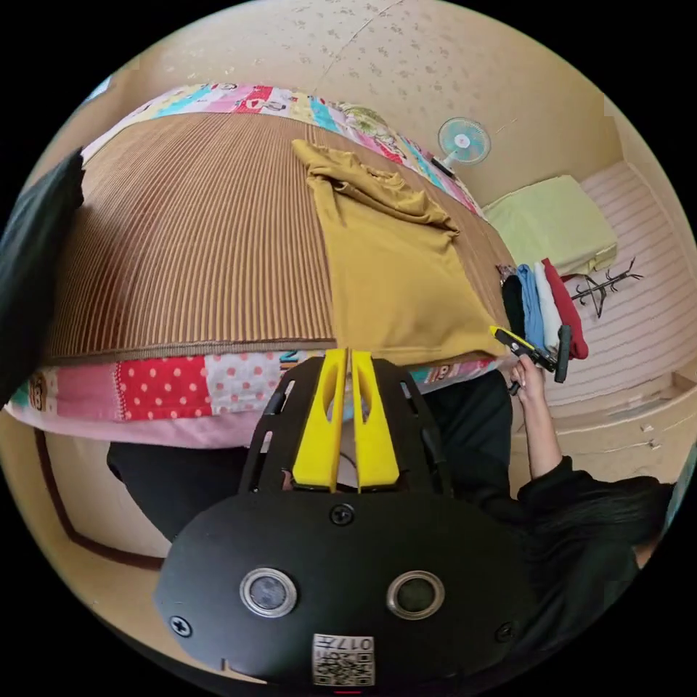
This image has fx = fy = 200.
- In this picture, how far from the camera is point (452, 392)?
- 45.1 centimeters
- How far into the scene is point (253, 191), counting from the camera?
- 23.3 centimeters
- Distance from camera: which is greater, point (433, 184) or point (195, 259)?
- Point (433, 184)
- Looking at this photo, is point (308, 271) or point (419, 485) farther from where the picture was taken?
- Point (308, 271)
